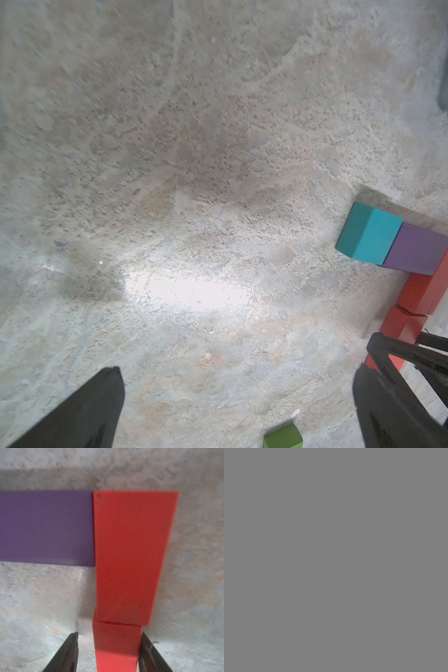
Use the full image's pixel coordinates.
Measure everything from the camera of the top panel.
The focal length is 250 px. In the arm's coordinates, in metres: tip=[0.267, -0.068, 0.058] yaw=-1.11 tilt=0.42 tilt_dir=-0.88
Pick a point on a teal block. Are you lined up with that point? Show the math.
Teal block: at (369, 236)
Going straight down, the gripper lands at: (206, 303)
Error right in the image ≈ 0.093 m
Error up in the image ≈ 0.028 m
Image right, in the arm's axes = (cos(yaw), sin(yaw)) = (cos(-1.11), sin(-1.11)) = (0.445, -0.896)
Image up, in the arm's axes = (-sin(yaw), cos(yaw)) = (0.896, 0.445)
Move = error right × image right + error up × image up = 0.093 × (0.445, -0.896) + 0.028 × (0.896, 0.445) = (0.066, -0.071) m
New position = tip + move = (0.267, -0.068) + (0.066, -0.071) = (0.333, -0.139) m
Length of the move = √(0.066² + (-0.071)²) = 0.097 m
Lined up (within 0.02 m)? 0.097 ≥ 0.02, so no
